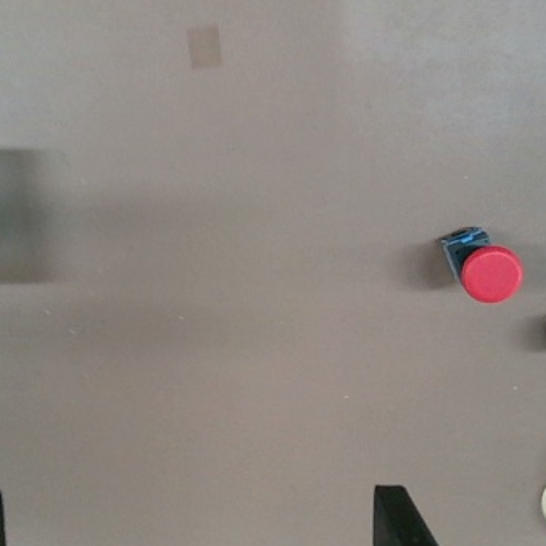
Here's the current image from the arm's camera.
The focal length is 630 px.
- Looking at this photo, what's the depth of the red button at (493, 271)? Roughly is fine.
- ~41 cm
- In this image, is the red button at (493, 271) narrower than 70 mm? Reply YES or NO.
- YES
